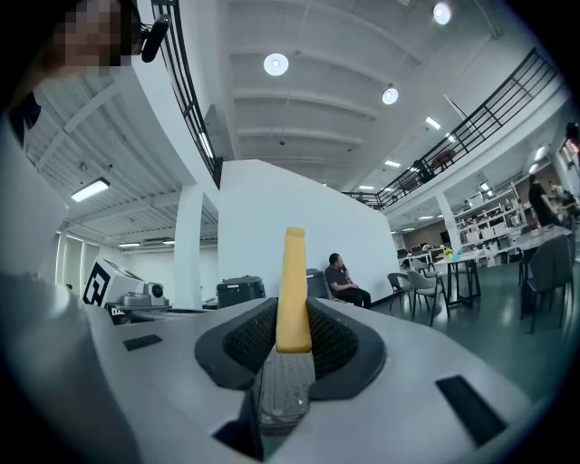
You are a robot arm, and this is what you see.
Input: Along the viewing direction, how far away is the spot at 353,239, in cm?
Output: 275.6
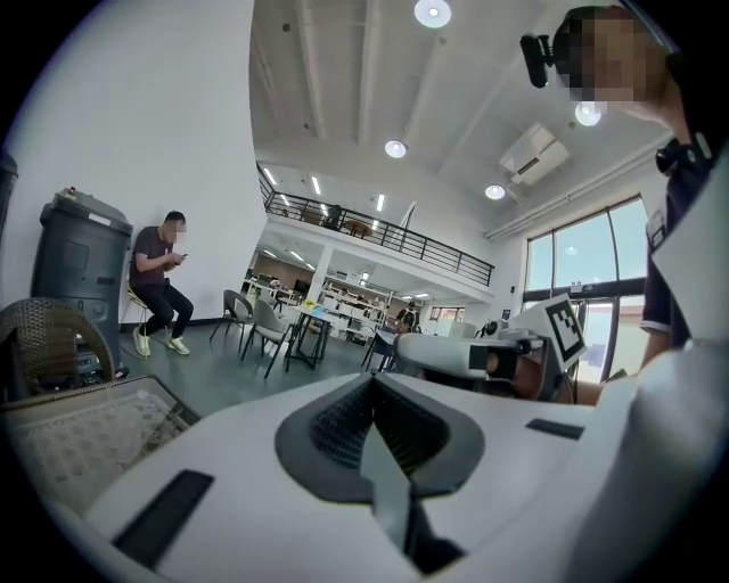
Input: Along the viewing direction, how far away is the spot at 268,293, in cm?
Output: 288.8
